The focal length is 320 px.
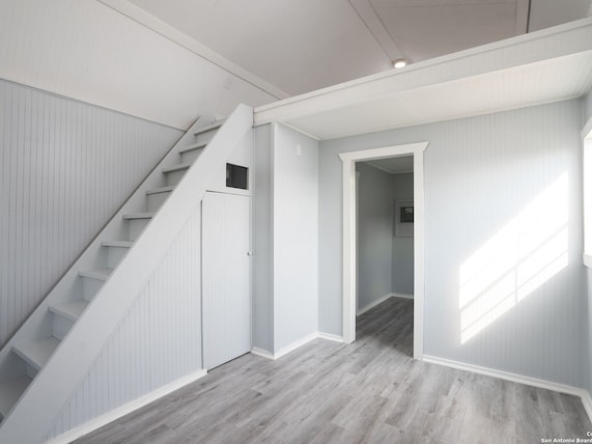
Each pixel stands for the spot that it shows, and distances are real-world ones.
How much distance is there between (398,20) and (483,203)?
2.30m

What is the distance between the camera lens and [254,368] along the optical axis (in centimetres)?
293

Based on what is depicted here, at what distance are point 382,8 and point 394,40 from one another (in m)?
0.67

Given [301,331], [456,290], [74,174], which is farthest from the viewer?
[301,331]

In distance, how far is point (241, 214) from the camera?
3.19 m

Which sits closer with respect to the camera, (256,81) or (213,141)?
(213,141)

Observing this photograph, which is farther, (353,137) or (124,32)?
(353,137)

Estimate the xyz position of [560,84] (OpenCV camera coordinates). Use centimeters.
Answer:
(188, -98, 226)

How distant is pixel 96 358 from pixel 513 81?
3.34 meters

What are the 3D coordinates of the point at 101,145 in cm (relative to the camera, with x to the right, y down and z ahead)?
(-162, -63, 268)

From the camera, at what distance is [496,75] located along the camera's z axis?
2136 millimetres

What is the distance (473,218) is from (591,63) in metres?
1.35

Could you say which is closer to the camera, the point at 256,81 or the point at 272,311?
the point at 272,311

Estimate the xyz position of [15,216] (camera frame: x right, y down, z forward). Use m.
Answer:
(-1.94, -0.04, 2.22)

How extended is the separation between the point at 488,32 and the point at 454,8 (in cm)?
63

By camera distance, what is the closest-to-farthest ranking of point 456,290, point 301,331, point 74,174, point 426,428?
1. point 426,428
2. point 74,174
3. point 456,290
4. point 301,331

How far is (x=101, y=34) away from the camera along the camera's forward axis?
2621mm

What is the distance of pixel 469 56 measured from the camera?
7.11 feet

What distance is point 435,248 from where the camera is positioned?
3.09 m

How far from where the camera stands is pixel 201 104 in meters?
3.47

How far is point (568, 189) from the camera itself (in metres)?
2.51

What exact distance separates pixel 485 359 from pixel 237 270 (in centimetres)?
240

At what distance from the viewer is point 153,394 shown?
2.40m
